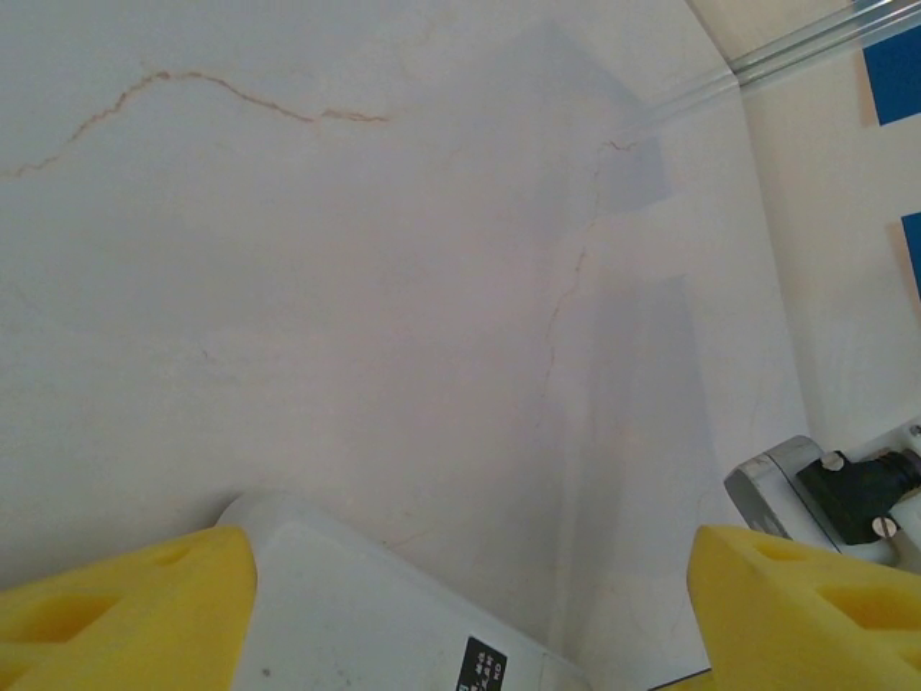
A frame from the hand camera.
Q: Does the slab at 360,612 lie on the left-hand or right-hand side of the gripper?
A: Left
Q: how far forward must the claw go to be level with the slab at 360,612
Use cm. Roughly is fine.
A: 1 cm
